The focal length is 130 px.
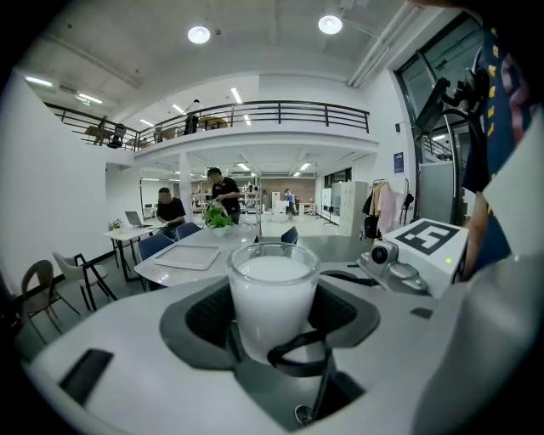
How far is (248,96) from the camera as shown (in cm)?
298.2

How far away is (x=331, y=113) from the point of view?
9.418ft

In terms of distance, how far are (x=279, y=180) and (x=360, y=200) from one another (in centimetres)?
411.2

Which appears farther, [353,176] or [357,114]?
[353,176]

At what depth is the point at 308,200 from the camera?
6648mm

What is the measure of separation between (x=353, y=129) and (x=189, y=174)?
483.8 cm

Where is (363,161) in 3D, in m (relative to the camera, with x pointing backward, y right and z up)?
(-3.483, 2.954, 1.735)

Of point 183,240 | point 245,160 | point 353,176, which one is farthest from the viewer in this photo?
point 245,160

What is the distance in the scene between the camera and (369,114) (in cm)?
271.6

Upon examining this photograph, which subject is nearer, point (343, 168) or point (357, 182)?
point (357, 182)

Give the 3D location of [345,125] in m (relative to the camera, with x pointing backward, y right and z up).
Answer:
(-2.895, 2.058, 2.508)

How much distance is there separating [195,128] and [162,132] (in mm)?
1385

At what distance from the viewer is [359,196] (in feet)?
11.427

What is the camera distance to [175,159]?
3.865 m

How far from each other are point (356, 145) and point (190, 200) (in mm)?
4829

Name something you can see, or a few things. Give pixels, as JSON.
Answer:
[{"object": "cup", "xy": [274, 285]}]

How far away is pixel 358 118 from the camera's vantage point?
9.285 ft

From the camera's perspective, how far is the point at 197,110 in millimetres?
2904
